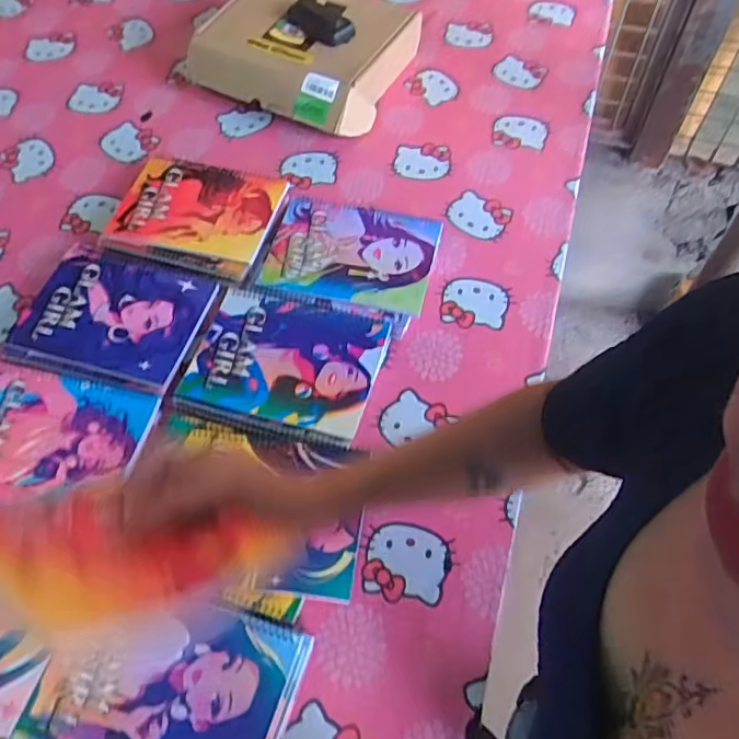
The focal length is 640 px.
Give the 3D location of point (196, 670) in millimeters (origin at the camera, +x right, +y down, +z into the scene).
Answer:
(-144, 250, 532)

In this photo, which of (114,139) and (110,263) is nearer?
(110,263)

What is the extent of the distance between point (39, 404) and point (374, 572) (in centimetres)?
39.5

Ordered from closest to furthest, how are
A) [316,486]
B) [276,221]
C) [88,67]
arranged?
[316,486]
[276,221]
[88,67]

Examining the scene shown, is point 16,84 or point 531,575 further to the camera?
point 531,575

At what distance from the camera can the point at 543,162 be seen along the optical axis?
92.7 cm

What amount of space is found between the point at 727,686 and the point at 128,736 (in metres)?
0.463

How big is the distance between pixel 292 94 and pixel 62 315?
45.9 centimetres

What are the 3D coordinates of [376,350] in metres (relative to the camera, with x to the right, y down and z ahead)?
(0.007, -0.021, 0.713)

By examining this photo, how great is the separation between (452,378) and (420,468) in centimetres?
25.2

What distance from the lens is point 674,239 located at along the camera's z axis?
1.653 m

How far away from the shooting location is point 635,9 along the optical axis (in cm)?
132.0

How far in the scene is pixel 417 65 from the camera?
103.6cm

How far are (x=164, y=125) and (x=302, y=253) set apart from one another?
14.31 inches

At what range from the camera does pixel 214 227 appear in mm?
805

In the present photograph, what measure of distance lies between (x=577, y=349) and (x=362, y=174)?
1197 millimetres

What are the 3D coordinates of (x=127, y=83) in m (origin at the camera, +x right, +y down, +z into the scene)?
(-0.379, -0.448, 1.003)

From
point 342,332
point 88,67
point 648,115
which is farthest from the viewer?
point 648,115

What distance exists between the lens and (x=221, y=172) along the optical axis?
2.878 ft

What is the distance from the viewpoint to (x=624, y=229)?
5.535ft

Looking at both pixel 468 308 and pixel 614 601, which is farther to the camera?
pixel 468 308

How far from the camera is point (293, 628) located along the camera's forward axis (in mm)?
570

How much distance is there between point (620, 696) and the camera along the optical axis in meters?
0.292
